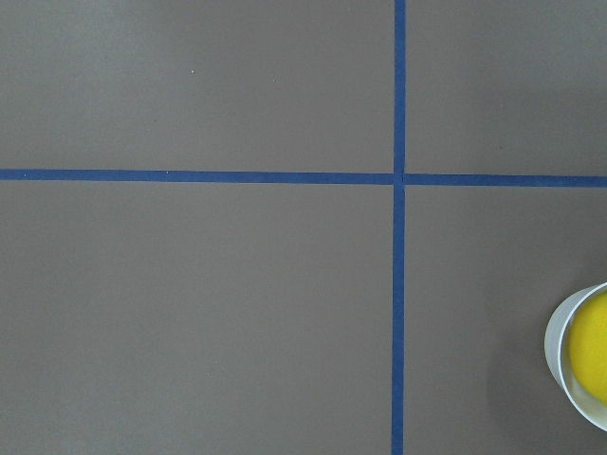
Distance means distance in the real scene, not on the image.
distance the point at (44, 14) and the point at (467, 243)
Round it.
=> 44 centimeters
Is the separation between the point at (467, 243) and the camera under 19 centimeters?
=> No
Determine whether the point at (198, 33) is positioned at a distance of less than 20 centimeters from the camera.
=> No
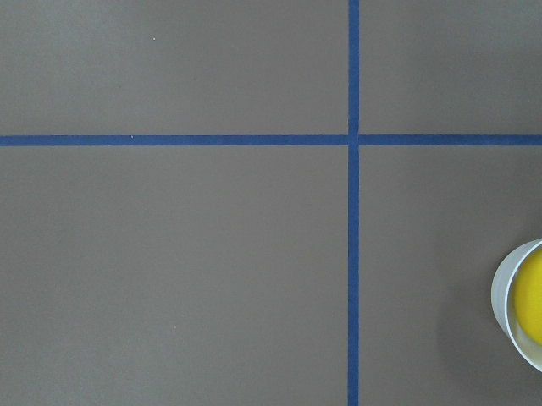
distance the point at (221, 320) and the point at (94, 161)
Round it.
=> 19 centimeters
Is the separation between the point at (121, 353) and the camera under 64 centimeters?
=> Yes
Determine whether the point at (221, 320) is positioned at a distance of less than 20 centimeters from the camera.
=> No
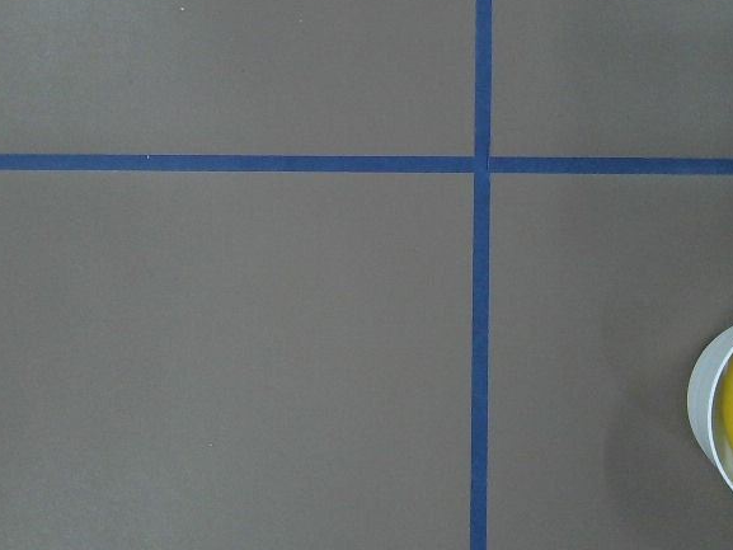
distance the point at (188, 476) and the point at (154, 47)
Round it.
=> 27 centimeters
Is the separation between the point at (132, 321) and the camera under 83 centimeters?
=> Yes
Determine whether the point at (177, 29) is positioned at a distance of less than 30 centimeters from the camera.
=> No
